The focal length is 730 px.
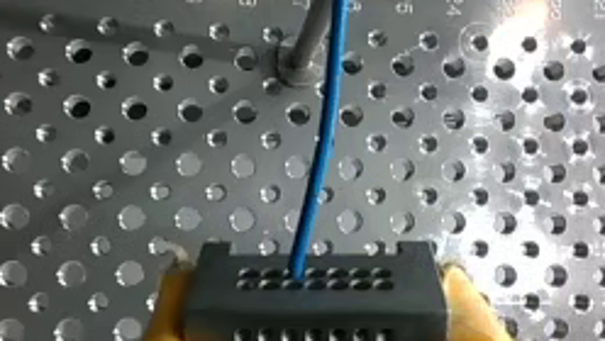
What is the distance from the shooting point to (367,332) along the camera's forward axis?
11.7 centimetres

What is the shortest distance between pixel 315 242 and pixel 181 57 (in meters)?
0.085

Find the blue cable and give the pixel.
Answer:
[325,140]

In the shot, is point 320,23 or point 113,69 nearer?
point 320,23

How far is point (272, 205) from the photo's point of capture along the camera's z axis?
27.1cm

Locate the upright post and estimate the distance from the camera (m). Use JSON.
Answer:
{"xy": [303, 52], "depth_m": 0.253}

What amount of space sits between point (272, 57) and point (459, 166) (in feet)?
0.273

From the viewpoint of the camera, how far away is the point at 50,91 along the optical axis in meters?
0.264

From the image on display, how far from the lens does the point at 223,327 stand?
0.116m

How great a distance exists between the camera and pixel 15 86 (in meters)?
0.263

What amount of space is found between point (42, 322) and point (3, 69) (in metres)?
0.091

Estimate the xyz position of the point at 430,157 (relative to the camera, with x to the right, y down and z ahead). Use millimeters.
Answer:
(49, -5, 280)

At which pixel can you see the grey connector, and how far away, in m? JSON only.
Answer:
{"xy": [315, 286], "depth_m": 0.122}

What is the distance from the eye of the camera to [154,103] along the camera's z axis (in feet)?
0.881

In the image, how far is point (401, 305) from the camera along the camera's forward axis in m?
0.116

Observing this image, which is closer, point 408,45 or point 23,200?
point 23,200

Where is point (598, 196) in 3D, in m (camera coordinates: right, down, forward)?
(0.116, 0.010, 0.288)

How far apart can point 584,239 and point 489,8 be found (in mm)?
98

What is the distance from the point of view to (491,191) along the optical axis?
0.927 feet

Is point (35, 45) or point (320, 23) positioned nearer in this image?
point (320, 23)
